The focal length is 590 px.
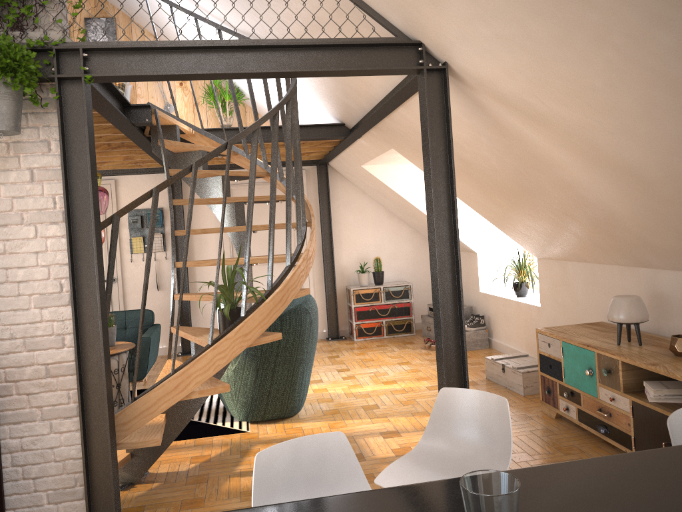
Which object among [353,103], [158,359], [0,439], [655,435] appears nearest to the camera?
[0,439]

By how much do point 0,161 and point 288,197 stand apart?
65.8 inches

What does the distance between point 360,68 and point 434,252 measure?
1.08 m

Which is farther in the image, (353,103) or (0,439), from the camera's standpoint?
(353,103)

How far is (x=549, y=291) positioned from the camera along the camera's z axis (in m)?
5.44

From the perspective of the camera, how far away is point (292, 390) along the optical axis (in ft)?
15.3

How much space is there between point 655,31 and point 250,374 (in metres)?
3.57

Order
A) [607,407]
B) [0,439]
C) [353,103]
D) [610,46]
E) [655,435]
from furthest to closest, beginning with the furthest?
[353,103] → [607,407] → [655,435] → [0,439] → [610,46]

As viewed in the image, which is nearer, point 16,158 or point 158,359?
point 16,158

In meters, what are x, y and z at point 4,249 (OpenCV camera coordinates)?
(-1.69, 0.09, 2.97)

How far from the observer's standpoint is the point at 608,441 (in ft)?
12.1

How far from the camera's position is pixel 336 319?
7.96 metres

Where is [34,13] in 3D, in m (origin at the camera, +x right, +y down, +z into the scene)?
(-1.52, -1.08, 2.92)

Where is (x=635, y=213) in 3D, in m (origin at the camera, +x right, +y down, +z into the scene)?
(1.72, -0.10, 3.46)

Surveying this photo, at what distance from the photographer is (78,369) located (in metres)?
2.95

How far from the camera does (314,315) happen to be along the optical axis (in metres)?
4.80

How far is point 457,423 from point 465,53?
1.85 m

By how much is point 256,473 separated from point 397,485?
0.56m

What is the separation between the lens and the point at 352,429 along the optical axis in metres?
4.39

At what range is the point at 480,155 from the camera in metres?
4.18

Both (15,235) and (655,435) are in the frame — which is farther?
(655,435)

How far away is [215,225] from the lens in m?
7.78

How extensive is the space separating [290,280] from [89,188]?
1.33 meters
